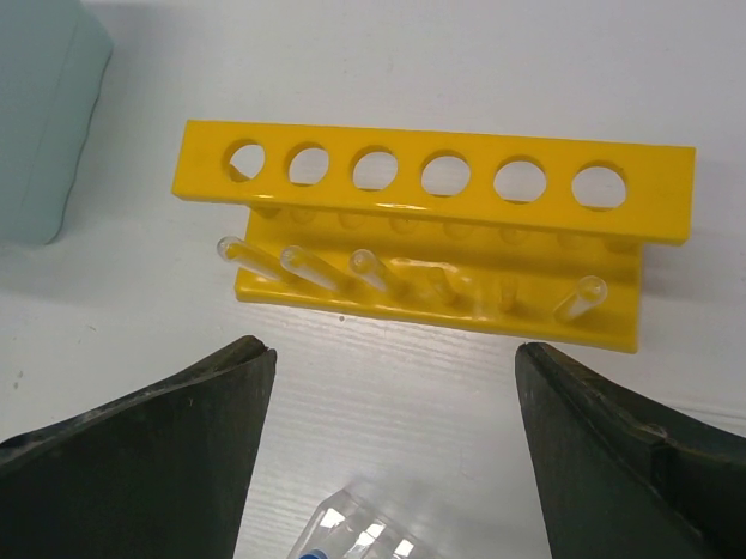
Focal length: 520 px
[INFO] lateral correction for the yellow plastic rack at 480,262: right
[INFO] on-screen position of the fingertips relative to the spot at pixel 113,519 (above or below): above
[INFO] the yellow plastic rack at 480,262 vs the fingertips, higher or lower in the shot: higher
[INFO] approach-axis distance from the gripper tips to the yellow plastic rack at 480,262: 4.5 in
